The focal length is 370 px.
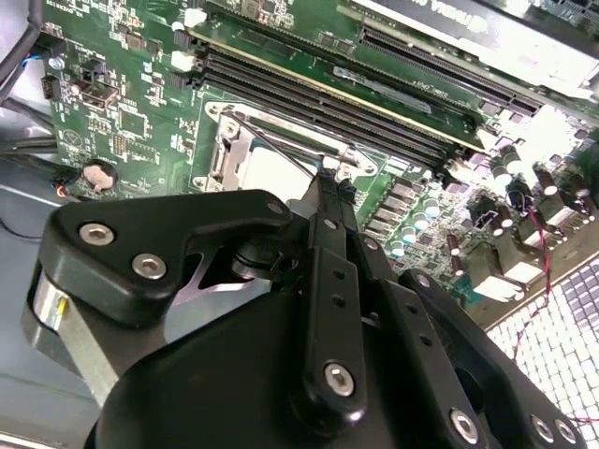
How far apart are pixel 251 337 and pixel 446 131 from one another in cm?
13.0

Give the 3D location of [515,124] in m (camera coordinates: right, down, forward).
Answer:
(0.109, -0.049, 0.184)

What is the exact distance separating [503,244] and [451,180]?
6.9 centimetres

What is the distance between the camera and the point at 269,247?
108 mm

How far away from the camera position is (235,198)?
106 mm

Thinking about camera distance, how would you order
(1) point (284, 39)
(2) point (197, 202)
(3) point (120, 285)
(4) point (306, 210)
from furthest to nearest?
1. (1) point (284, 39)
2. (4) point (306, 210)
3. (2) point (197, 202)
4. (3) point (120, 285)

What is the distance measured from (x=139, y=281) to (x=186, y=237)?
0.018 meters

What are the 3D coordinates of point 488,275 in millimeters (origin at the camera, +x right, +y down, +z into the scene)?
(114, 32, 222)

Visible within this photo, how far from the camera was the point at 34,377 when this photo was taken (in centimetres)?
19.9

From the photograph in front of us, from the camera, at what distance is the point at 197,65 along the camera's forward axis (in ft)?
0.568

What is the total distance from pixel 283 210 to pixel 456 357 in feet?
0.208

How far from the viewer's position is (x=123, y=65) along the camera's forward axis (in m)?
0.195

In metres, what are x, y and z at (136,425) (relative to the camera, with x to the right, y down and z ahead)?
(-0.022, 0.027, 0.050)

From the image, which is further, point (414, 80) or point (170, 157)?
point (170, 157)

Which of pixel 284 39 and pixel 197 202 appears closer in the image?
pixel 197 202

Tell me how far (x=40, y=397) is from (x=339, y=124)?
0.700 ft

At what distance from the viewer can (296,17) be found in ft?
0.544

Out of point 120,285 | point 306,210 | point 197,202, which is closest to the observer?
point 120,285

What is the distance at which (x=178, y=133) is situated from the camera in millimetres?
219

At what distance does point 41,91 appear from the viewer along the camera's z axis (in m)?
0.232

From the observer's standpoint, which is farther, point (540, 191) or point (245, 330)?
point (540, 191)

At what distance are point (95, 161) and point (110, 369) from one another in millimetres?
216

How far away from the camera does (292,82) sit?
18.4 centimetres
